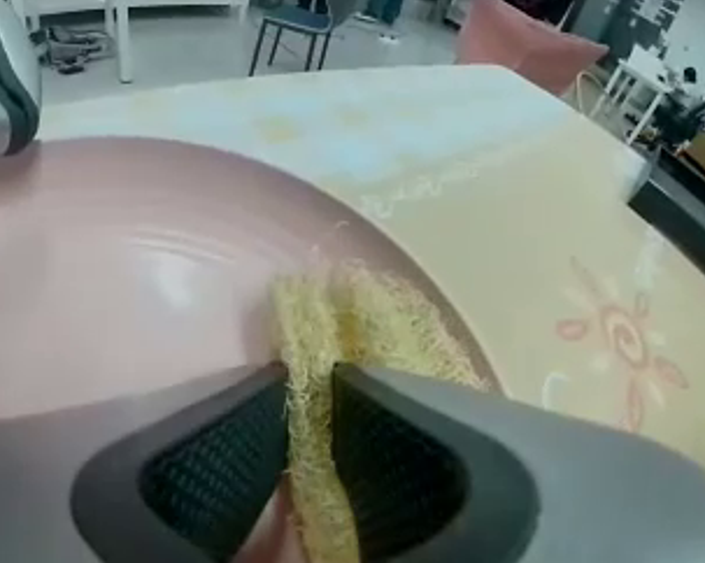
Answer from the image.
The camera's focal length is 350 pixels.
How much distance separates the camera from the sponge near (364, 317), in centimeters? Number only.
12.8
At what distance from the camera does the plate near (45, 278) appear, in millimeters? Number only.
113
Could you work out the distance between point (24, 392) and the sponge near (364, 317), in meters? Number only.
0.123
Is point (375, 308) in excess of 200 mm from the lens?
no
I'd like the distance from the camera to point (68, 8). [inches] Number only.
57.8
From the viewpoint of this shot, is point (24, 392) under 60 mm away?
no
